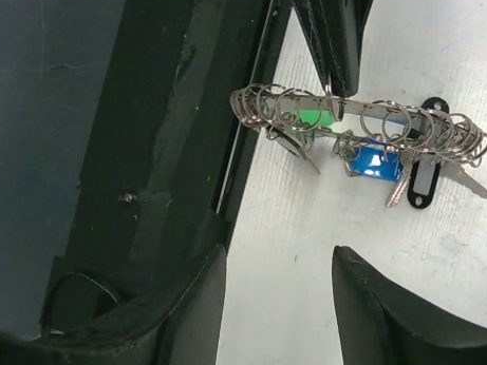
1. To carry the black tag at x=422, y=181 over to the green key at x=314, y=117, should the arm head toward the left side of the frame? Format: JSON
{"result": "yes"}
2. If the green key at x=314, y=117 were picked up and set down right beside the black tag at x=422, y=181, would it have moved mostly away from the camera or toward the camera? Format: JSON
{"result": "away from the camera"}
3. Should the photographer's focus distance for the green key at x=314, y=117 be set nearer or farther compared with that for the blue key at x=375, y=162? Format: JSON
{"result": "nearer"}
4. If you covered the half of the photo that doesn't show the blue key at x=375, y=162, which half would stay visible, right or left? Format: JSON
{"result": "right"}
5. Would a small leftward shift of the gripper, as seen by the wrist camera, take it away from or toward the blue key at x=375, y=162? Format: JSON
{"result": "away from"}
